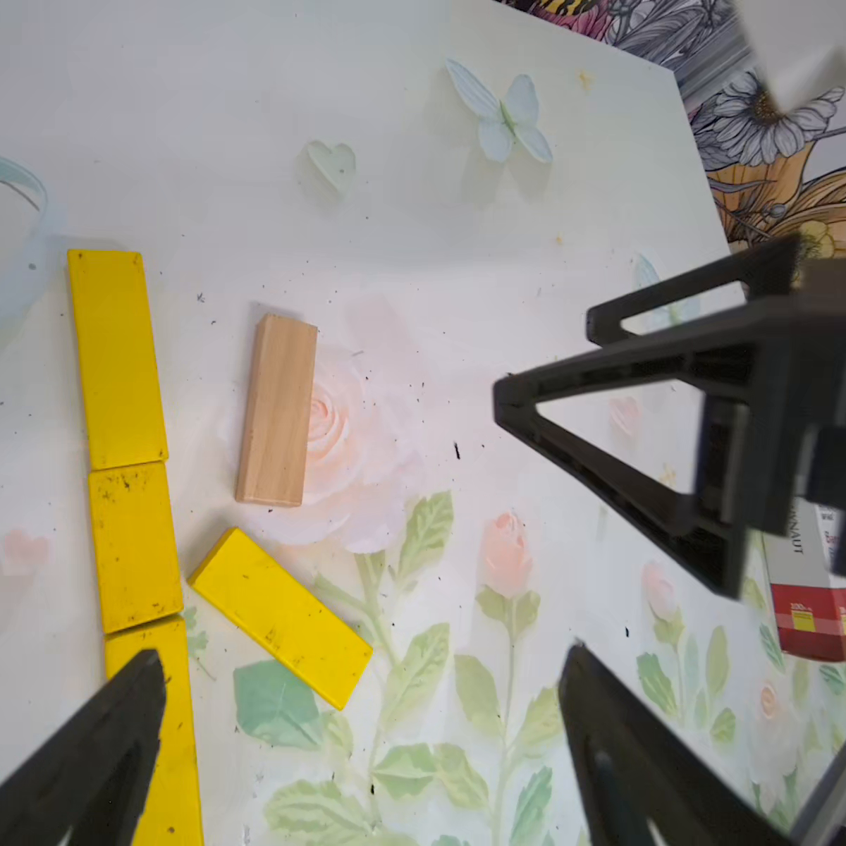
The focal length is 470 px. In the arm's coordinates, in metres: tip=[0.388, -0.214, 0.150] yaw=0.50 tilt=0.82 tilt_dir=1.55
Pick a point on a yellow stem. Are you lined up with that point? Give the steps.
Yellow stem: pixel (120, 359)
Spot straight below the gripper: (228, 595)
Error right in the picture ≈ -0.051 m
Error up in the picture ≈ 0.094 m
Picture right, in the arm's axes = (cos(yaw), sin(yaw)) = (cos(0.50), sin(0.50)) = (0.878, 0.479)
Picture up, in the arm's axes = (-sin(yaw), cos(yaw)) = (-0.479, 0.878)
Move = error right × picture right + error up × picture up = -0.051 × (0.878, 0.479) + 0.094 × (-0.479, 0.878) = (-0.090, 0.058) m
Goal = tip + move = (0.388, -0.214) + (-0.090, 0.058) = (0.298, -0.156) m
Distance to move = √((-0.090)² + 0.058²) = 0.107 m
Lined up (within 0.02 m)? 0.107 ≥ 0.02, so no
